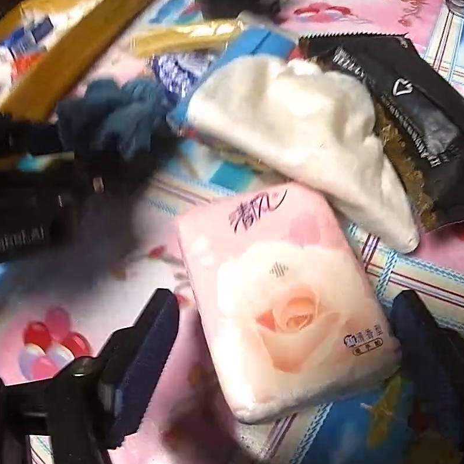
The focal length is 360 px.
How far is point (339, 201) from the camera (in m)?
0.13
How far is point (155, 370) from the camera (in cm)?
9.1
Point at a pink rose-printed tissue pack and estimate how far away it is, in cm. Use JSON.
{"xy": [297, 331], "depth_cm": 10.4}
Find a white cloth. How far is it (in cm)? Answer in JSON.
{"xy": [304, 119], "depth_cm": 13.3}
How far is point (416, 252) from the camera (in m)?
0.14
